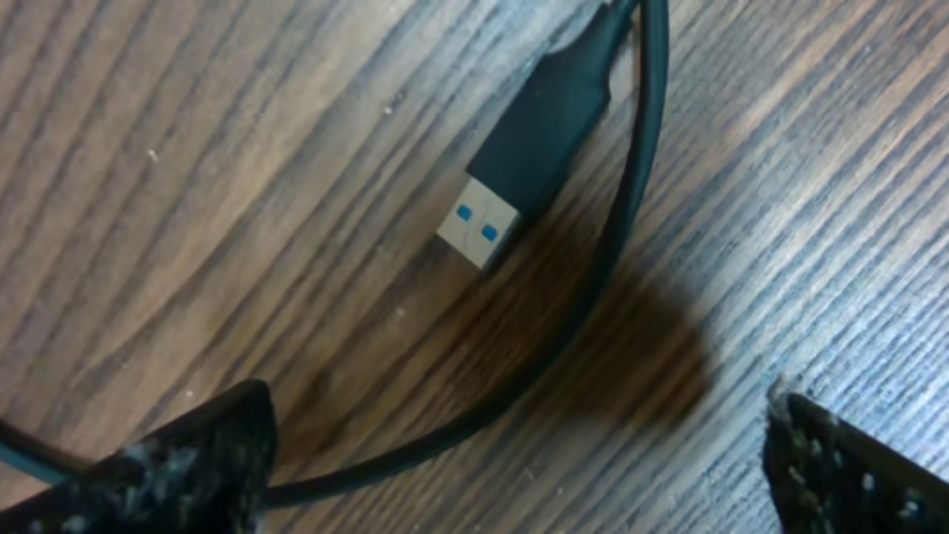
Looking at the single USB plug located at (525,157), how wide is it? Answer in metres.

about 0.015 m

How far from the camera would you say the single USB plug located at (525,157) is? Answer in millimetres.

about 107 mm

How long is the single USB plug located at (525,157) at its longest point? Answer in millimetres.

about 52 mm

